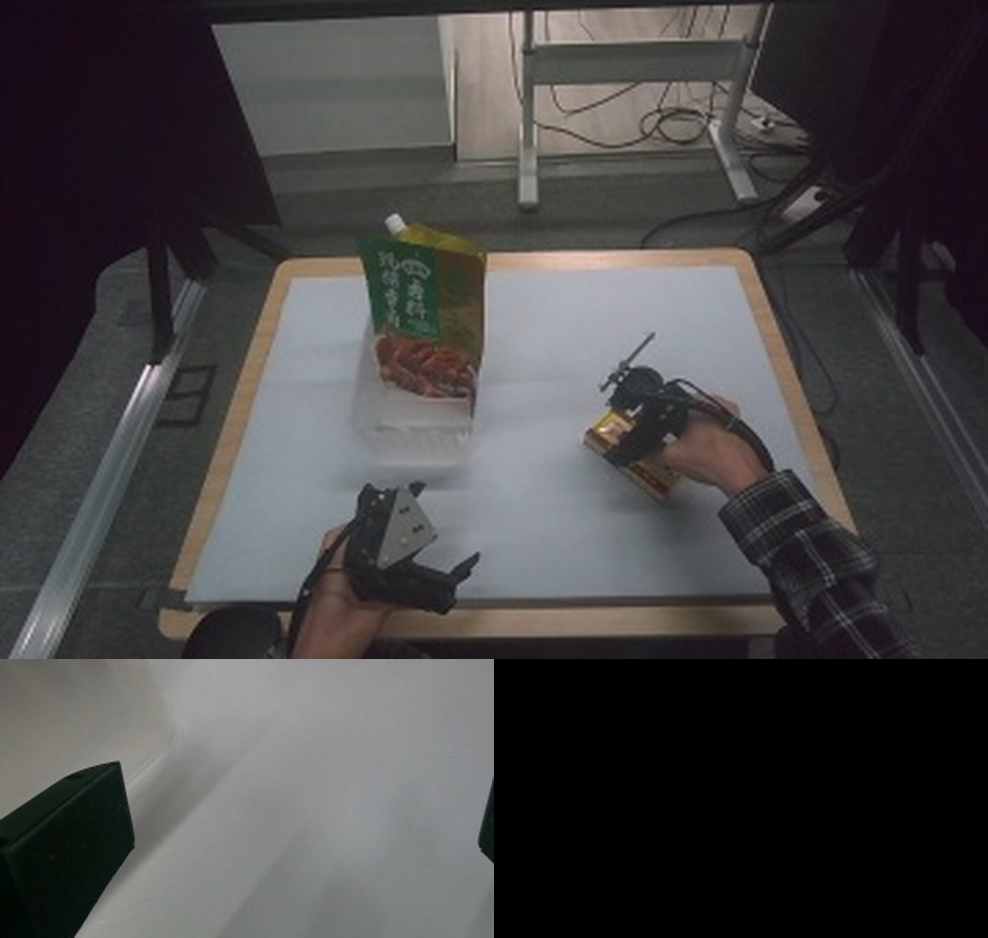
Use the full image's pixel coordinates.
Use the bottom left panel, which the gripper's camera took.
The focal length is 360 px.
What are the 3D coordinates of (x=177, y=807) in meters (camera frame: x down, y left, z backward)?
(0.004, 0.032, -0.172)

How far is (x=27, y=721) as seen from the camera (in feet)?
0.420

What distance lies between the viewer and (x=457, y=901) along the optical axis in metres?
0.122

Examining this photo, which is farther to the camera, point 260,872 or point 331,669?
point 331,669

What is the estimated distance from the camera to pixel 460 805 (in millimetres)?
140

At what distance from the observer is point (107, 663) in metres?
0.137

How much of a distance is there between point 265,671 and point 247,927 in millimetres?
143

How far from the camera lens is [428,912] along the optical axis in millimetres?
123

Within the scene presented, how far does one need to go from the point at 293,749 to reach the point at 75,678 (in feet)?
0.312

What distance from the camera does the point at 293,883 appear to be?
5.52 inches

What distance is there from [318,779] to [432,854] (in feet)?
0.187

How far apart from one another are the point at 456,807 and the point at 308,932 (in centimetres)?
7.8

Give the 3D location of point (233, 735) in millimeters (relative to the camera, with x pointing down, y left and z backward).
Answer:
(-32, 6, -187)

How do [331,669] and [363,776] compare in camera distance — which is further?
[331,669]

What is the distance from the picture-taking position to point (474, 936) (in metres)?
0.115

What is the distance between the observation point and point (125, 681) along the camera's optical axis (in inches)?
5.82

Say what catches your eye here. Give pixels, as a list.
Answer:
- clear tub (30, 695)

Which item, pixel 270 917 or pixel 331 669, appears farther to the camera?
pixel 331 669
